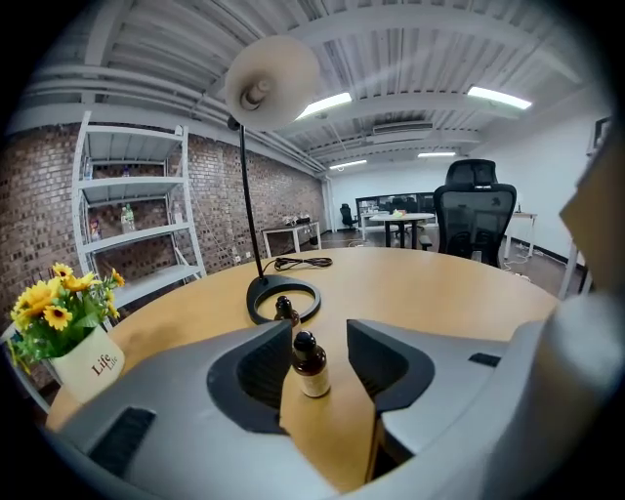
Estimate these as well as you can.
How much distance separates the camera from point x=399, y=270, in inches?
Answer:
14.4in
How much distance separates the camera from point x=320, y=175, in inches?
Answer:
204.3in
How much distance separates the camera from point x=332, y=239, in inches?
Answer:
183.3in
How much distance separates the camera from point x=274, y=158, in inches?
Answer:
124.5in
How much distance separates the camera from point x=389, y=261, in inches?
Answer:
17.5in
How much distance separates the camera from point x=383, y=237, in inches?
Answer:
165.1in
